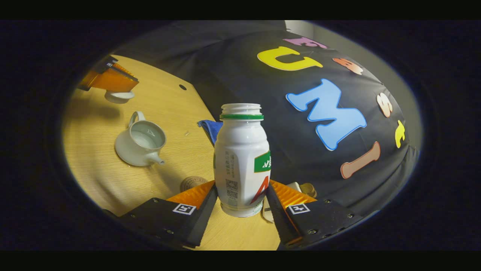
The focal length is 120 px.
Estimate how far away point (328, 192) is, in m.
0.407
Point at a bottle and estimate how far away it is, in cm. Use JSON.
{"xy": [241, 148], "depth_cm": 9.6}
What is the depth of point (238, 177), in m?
0.104
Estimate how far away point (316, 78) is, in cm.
42.3
